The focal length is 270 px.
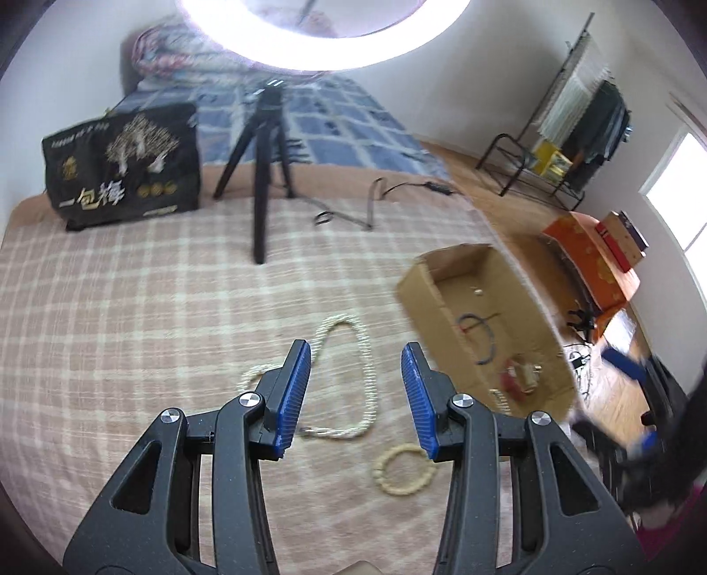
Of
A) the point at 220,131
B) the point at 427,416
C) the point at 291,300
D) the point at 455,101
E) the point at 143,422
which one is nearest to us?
the point at 427,416

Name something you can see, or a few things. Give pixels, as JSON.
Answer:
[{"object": "pearl necklace", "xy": [353, 380]}, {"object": "bed", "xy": [110, 309]}]

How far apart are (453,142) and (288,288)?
2029mm

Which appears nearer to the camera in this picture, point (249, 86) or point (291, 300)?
point (291, 300)

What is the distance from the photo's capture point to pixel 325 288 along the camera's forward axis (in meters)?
0.312

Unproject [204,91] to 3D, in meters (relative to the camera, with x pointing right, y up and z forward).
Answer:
(-0.479, 0.597, 0.620)

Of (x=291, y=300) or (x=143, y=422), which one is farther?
(x=291, y=300)

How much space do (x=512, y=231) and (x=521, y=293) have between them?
1254 mm

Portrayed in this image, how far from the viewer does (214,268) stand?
0.280m

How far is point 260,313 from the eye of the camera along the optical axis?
10.53 inches

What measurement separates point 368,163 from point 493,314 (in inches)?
16.02

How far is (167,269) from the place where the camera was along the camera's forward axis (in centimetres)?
25.6

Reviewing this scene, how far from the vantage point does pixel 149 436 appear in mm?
53

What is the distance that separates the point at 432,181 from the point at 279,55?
47.5cm

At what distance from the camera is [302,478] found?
18.3cm

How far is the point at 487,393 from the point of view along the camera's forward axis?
222 mm

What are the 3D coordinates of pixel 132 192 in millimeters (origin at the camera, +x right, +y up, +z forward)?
(-279, 108, 245)

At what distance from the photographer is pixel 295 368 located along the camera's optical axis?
3.91 inches
